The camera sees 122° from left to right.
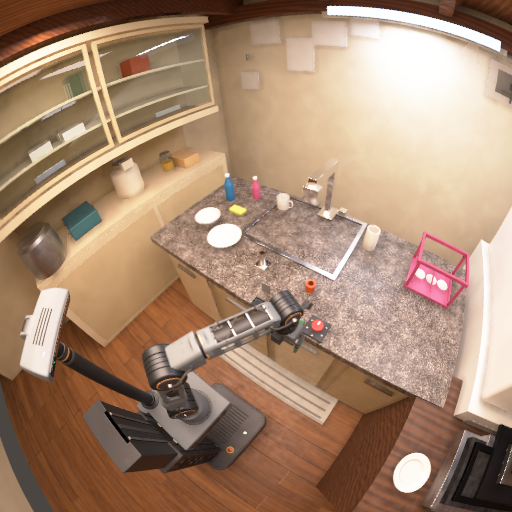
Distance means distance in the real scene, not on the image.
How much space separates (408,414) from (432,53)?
2.39 m

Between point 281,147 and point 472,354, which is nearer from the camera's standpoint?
point 472,354

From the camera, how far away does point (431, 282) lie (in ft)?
3.54

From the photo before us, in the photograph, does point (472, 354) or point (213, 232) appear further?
point (213, 232)

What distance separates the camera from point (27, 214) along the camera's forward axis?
1013mm

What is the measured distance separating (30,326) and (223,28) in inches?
124.85

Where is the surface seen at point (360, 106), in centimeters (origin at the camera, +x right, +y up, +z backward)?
(96.2, 137.6, -177.9)

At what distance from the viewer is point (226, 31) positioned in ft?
6.22

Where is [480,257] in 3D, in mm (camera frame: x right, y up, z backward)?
(1530, -10, -1138)

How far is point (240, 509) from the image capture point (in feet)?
3.28

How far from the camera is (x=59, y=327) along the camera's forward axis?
37.9 cm

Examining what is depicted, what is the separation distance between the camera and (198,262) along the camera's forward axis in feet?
4.57

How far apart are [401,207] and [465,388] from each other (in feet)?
6.33

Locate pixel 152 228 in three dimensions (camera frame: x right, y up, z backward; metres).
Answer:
(-0.898, 0.238, -1.951)

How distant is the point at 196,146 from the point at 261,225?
6.013ft

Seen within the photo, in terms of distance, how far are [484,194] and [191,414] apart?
2.67m

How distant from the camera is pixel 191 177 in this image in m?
2.07

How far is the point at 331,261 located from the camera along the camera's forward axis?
1.32 meters

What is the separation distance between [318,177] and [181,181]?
4.313ft

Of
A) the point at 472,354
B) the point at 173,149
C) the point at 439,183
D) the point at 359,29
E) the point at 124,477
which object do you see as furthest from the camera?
the point at 173,149

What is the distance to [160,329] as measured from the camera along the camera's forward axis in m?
2.07

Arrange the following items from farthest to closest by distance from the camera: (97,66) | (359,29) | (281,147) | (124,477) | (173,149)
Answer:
(281,147)
(173,149)
(359,29)
(124,477)
(97,66)

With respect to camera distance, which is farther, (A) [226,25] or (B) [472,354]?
(A) [226,25]
